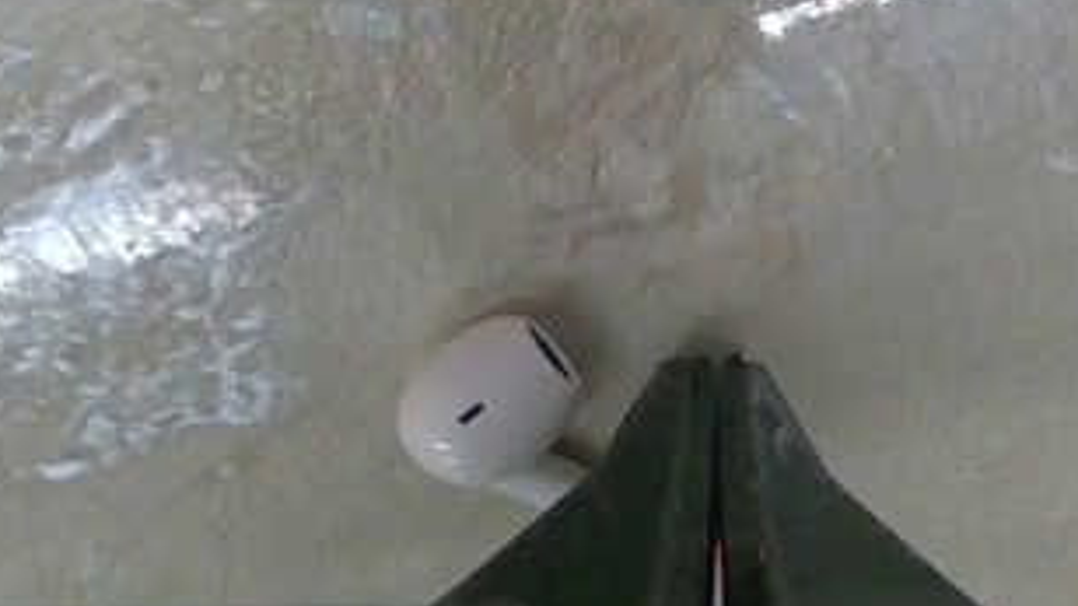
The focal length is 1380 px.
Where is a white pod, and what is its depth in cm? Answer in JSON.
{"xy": [488, 397], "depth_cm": 14.2}
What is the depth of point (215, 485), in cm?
14.8
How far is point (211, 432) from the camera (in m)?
0.145
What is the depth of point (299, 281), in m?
0.139
